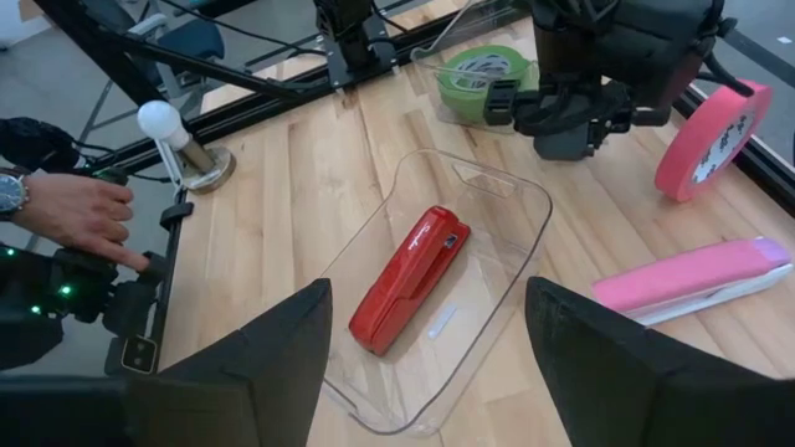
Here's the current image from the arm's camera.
In a mirror-image copy of this picture, where would the red stapler seen at (429, 248) be relative to the pink tape roll seen at (716, 132): right or left?

right

Which side should I shove the pink tape roll seen at (716, 132) from, left or right, so it slides out of the frame across the closer side edge?

left

If this picture were rotated 180 degrees, would the pink stapler seen at (722, 272) end up to the right or left of the red stapler seen at (429, 248)?

left

After mirroring the image top-to-bottom, which would appear higher, the pink tape roll seen at (716, 132) or the pink stapler seen at (722, 272)?

the pink stapler

